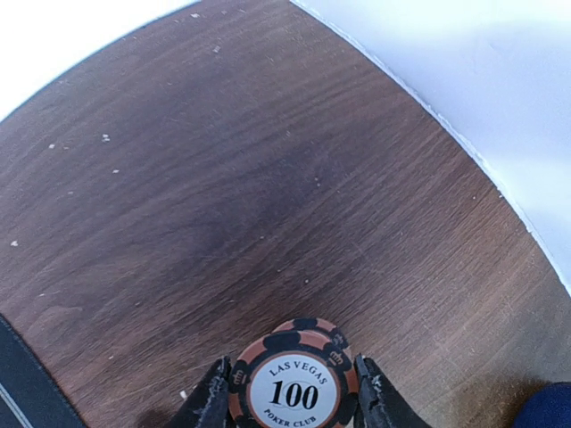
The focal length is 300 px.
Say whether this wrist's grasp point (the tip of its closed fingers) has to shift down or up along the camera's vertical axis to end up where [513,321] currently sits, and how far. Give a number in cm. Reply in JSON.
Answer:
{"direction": "down", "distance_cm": 1.8}

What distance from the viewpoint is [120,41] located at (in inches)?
9.67

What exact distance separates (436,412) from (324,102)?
0.22m

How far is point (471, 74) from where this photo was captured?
0.19 meters

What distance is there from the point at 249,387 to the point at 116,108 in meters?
0.23

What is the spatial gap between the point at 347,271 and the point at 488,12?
0.21m

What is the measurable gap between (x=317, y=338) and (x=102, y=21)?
358 mm

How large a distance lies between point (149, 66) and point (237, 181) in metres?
0.15

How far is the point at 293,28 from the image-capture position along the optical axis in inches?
9.72

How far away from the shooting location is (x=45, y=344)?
0.14 metres

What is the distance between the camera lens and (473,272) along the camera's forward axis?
16.6 cm

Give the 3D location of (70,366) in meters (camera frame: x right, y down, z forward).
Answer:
(-0.137, 0.097, 0.137)

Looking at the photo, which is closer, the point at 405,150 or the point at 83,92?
the point at 405,150

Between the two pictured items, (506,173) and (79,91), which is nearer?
(506,173)

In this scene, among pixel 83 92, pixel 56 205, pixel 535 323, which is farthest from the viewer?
pixel 83 92

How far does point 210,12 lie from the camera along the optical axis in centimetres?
26.0

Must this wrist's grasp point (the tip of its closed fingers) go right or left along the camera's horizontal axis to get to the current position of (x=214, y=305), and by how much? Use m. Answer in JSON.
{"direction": "left", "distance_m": 0.043}

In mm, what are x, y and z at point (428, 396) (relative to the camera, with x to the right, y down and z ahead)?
(80, 106, 139)

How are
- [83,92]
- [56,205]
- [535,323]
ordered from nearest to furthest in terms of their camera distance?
[535,323]
[56,205]
[83,92]

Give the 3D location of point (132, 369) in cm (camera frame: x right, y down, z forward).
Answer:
(-9.0, 9.1, 14.1)

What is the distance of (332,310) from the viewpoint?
158 mm

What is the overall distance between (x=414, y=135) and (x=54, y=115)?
0.31 m

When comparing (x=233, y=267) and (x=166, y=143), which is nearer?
(x=233, y=267)

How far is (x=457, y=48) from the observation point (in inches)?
7.54

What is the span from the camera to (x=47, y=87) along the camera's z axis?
22.5cm

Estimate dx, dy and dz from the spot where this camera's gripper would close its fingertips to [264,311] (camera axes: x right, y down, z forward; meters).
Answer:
(-0.015, 0.000, 0.065)

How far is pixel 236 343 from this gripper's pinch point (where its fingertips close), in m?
0.07
